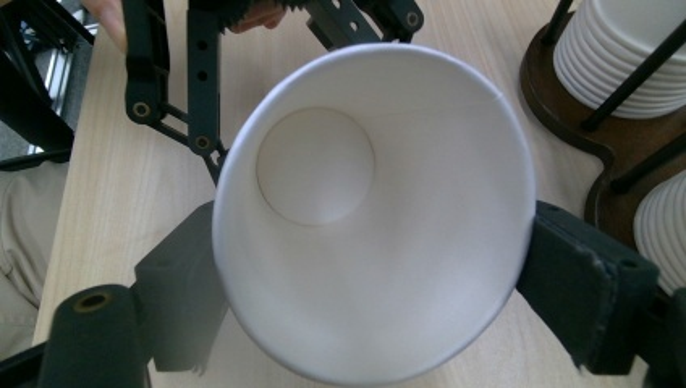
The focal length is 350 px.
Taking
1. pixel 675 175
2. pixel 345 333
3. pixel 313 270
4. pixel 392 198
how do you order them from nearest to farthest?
1. pixel 345 333
2. pixel 313 270
3. pixel 392 198
4. pixel 675 175

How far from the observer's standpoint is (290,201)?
5.99 inches

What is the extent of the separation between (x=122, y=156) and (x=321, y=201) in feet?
0.54

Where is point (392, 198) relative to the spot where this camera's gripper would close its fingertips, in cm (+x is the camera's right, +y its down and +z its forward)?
(1.0, -0.5, 2.1)

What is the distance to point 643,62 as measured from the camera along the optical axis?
15.3 cm

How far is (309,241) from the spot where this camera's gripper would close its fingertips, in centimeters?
3.0

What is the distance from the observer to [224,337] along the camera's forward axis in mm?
184

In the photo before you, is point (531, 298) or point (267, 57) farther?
point (267, 57)

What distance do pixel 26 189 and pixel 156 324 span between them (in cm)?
38.1

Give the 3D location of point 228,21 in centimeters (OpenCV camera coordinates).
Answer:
(-4.0, -6.0, 12.3)

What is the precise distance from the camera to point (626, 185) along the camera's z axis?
172 mm

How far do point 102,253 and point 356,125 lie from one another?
6.99 inches

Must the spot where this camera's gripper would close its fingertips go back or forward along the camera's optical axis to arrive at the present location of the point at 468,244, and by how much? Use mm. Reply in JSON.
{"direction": "back", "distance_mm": 19}

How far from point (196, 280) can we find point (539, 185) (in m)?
0.19

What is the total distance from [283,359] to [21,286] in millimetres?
355

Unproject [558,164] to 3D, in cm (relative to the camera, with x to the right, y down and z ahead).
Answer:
(12.4, -1.7, 20.1)

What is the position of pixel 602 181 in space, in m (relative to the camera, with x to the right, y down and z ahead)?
(0.137, -0.006, 0.184)

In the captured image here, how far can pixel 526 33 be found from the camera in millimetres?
240

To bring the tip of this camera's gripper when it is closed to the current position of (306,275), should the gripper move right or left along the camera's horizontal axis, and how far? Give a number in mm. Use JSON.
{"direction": "left", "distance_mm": 19}

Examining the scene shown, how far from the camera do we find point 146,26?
4.48 inches

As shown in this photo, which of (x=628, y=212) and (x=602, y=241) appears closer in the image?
(x=602, y=241)

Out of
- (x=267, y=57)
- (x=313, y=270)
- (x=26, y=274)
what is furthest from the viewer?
(x=26, y=274)

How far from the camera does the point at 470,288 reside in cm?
8.7

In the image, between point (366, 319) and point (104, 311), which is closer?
point (104, 311)

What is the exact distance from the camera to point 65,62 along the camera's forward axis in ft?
3.88

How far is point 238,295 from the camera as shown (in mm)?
69
